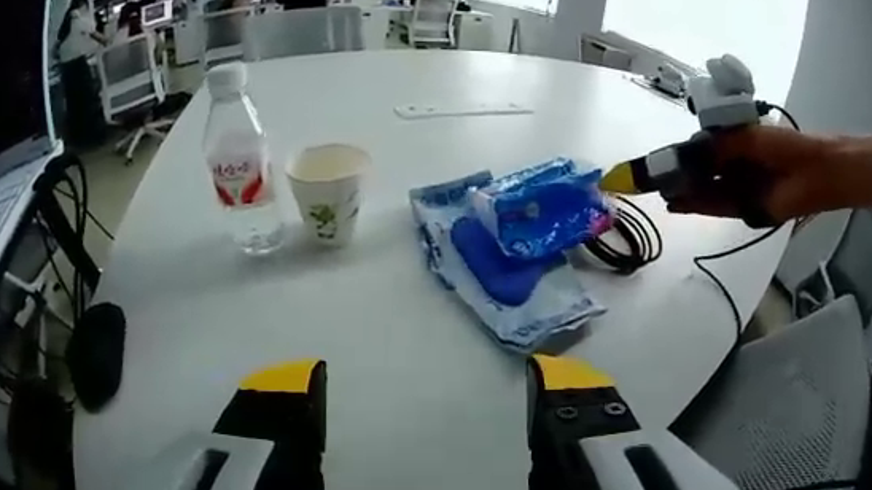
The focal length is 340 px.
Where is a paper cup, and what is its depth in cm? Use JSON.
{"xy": [333, 163], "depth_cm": 30.7}
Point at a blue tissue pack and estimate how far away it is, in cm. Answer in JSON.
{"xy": [546, 209], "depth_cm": 31.2}
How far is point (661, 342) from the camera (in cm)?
24.4
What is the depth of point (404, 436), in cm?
18.2
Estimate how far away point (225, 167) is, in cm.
22.6
